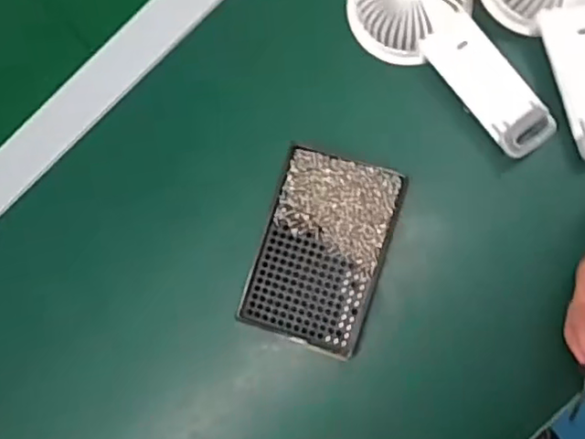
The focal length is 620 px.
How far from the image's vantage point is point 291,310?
1.433ft

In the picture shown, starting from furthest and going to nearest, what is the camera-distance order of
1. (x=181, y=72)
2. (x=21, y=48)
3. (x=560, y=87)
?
(x=21, y=48) > (x=181, y=72) > (x=560, y=87)

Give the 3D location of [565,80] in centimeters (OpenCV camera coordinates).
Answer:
(18.8, -9.5, 42.0)

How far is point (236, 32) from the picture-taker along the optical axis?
1.639 feet

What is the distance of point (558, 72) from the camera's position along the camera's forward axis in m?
0.421

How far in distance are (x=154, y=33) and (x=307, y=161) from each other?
0.542 ft

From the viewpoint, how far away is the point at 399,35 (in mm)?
439

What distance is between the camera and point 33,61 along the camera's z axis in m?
0.789

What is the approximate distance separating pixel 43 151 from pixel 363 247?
0.860ft

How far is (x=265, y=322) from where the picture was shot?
43.4 centimetres

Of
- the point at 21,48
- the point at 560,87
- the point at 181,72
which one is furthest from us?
the point at 21,48

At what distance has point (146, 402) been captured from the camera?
1.679ft

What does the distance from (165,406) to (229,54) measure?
293 millimetres

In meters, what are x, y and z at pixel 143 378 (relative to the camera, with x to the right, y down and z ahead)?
(-0.124, 0.133, 0.513)

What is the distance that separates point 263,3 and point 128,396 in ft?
1.105

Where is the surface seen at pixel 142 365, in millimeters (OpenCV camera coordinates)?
(-125, 123, 516)

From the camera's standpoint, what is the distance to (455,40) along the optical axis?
42.6 centimetres

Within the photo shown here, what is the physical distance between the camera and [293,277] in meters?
0.440

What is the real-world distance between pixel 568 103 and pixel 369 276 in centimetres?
18.1

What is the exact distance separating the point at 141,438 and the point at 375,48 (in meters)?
0.362

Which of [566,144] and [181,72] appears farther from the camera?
[181,72]

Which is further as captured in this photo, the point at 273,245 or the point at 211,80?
the point at 211,80
